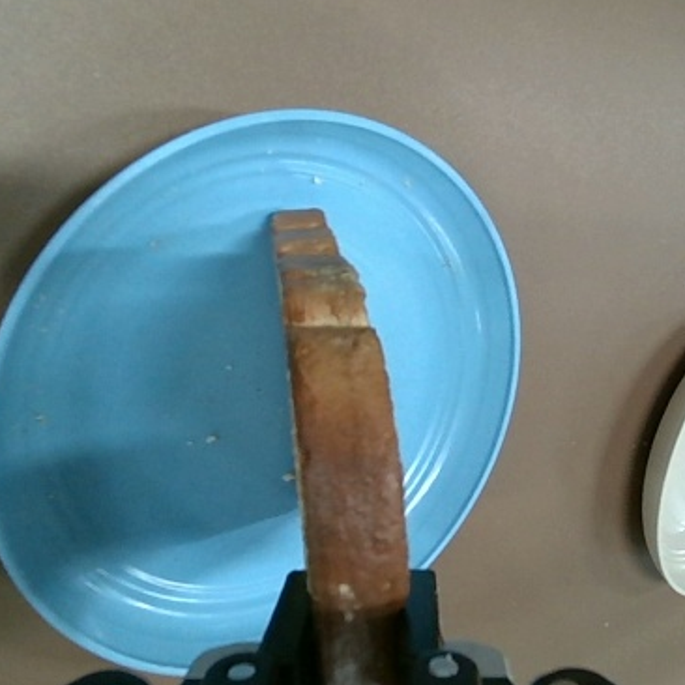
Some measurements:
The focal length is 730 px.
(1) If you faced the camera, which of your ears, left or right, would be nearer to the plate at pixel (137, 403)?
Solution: Right.
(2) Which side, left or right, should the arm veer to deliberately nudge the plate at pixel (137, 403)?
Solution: Left.
